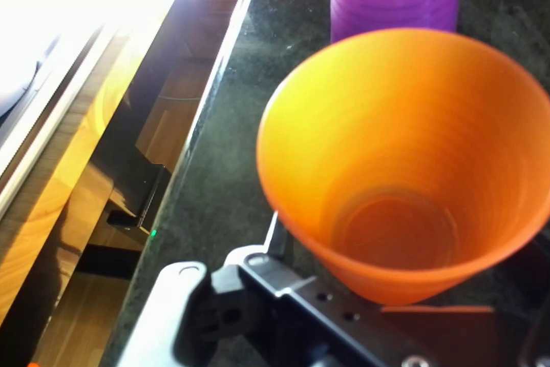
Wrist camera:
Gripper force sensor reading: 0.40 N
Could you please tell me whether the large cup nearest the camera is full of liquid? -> The large cup nearest the camera isn't full; it looks empty.
Ignore everything else; how wide is the orange cup at pixel (x=411, y=154)? In inches, please. Roughly is fine. -> 3
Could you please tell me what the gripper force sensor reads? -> 0.40 N
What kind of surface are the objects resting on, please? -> A dark, mottled countertop
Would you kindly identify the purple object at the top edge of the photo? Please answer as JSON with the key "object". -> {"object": "cup"}
